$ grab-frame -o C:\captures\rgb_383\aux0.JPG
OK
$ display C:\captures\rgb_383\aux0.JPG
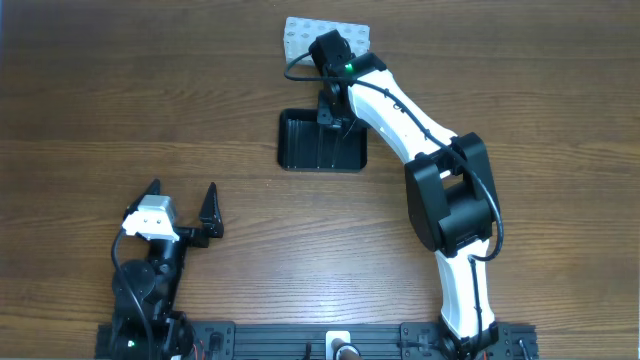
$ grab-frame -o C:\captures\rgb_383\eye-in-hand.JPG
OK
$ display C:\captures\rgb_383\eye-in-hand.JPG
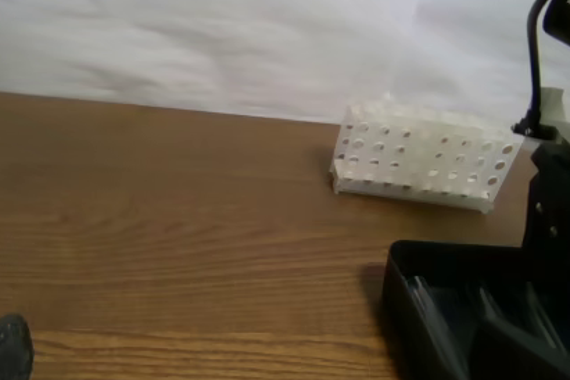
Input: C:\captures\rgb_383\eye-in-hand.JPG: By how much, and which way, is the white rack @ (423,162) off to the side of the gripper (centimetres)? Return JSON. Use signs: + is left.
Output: {"left_cm": -18.0}
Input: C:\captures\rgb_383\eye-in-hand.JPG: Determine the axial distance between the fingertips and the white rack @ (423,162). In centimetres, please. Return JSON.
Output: {"answer_cm": 37.7}
